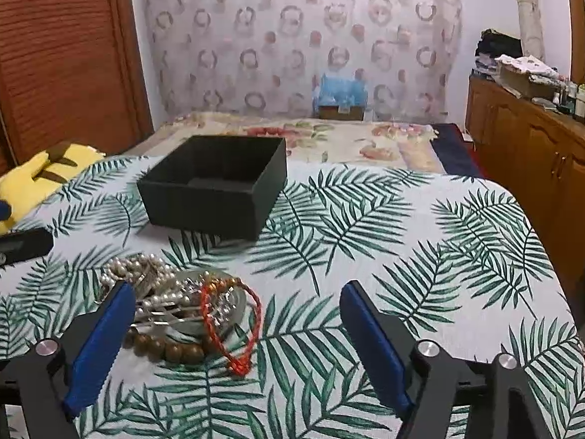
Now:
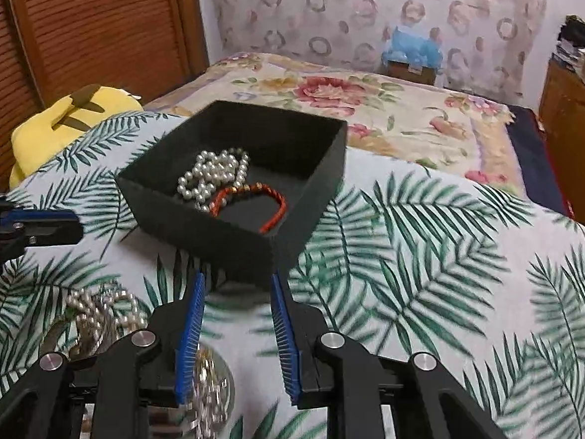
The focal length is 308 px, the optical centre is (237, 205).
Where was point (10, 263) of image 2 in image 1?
[37, 264]
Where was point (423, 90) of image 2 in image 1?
[351, 125]
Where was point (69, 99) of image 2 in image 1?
[44, 154]
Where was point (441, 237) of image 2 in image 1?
[360, 199]
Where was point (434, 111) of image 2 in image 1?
[363, 142]
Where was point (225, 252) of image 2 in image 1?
[221, 215]
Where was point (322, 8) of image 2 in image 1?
[255, 65]
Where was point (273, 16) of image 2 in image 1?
[211, 77]
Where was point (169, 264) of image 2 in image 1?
[178, 239]
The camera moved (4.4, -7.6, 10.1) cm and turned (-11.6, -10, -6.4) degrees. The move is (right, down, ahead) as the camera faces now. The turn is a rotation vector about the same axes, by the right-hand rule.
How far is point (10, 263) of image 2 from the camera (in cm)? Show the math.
In image 1: (37, 264)
Lens distortion: too large to triangulate
Depth ~ 23.7 cm
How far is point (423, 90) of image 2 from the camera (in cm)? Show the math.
In image 1: (351, 125)
Lens distortion: too large to triangulate
Depth ~ 102.4 cm
